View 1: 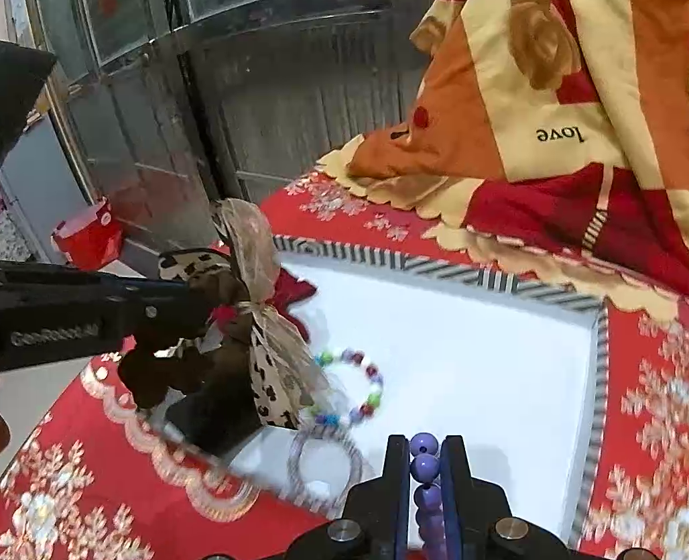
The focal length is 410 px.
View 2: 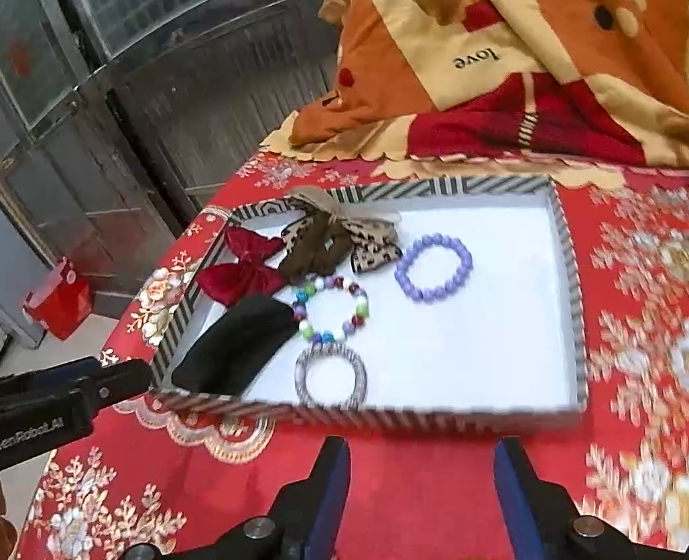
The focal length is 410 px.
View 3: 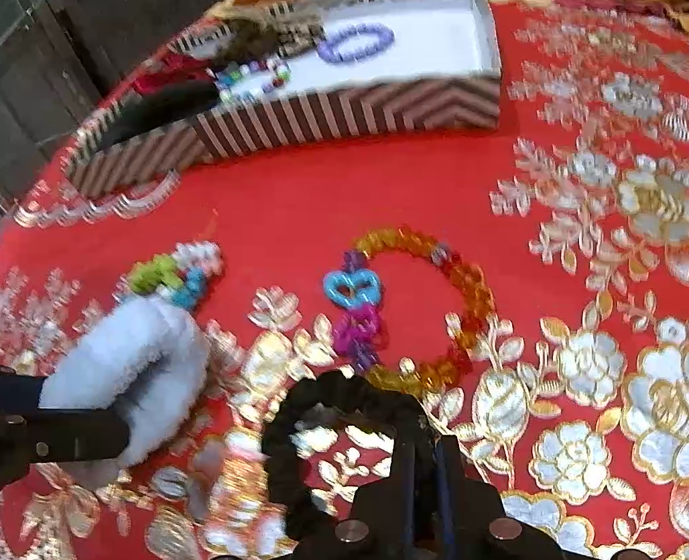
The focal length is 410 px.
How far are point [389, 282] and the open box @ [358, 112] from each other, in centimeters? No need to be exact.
11 centimeters

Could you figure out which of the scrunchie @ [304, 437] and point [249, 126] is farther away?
point [249, 126]

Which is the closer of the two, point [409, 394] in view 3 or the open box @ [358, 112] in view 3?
point [409, 394] in view 3

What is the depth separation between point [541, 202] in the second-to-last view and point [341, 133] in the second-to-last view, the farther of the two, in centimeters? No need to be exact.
21 centimeters

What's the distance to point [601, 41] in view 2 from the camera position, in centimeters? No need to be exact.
38 centimeters

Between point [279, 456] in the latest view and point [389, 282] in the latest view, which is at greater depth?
point [389, 282] in the latest view

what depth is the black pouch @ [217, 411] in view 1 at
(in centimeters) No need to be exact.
28 centimeters

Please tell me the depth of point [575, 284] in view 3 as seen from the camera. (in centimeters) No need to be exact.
15 centimeters

